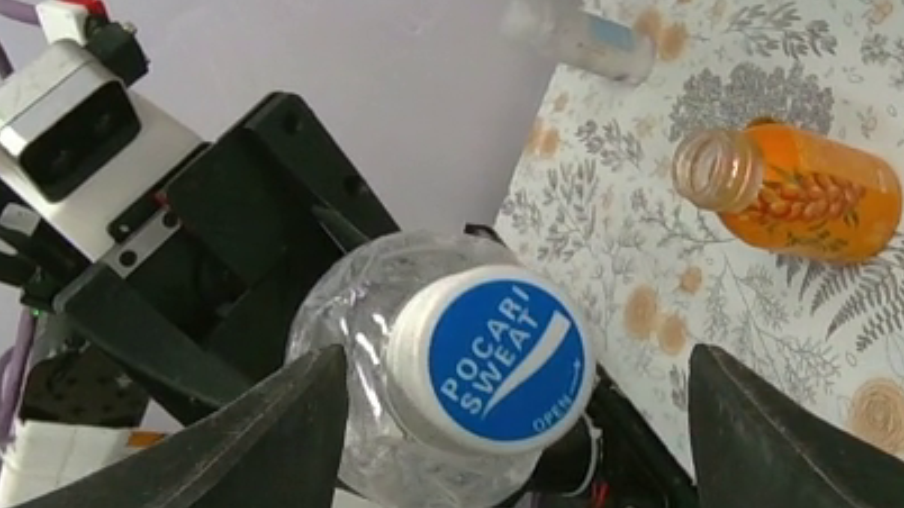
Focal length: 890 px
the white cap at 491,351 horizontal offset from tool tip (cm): left: 0.4
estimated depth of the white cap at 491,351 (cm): 13.4
